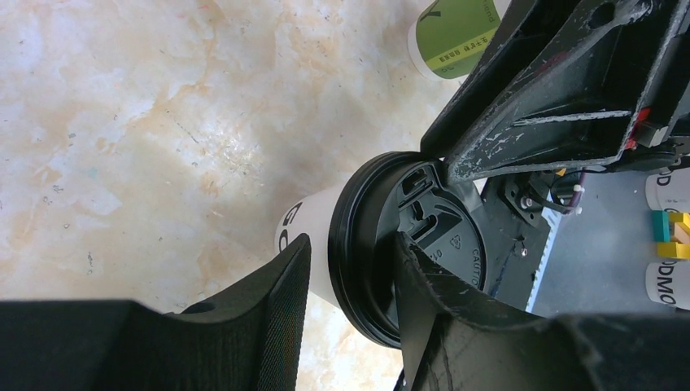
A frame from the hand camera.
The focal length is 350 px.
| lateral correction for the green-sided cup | Right |
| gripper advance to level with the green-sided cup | 19.2 cm |
